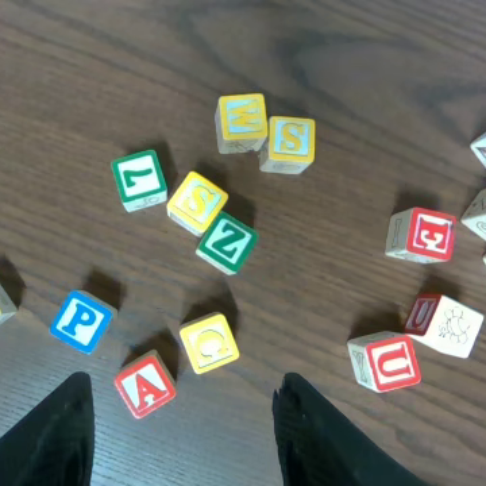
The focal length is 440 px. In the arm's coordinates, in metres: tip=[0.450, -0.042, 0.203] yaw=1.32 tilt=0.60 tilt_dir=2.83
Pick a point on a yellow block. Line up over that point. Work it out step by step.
Yellow block: pixel (207, 335)
Going straight down, the gripper lands at: (166, 334)
Gap right in the image ≈ 0.024 m
Gap up in the image ≈ 0.001 m
Image right, in the arm's axes = (cos(yaw), sin(yaw)) = (cos(1.32), sin(1.32)) = (0.248, 0.969)
Image up, in the arm's axes = (-sin(yaw), cos(yaw)) = (-0.969, 0.248)
Move = gap right * image right + gap up * image up = 0.024 * (0.248, 0.969) + 0.001 * (-0.969, 0.248) = (0.005, 0.024) m
Target = tip + move = (0.450, -0.042) + (0.005, 0.024) = (0.455, -0.018) m
Length of the move = sqrt(0.005^2 + 0.024^2) = 0.025 m
Lined up before moving (within 0.02 m)? 0.025 >= 0.02, so no
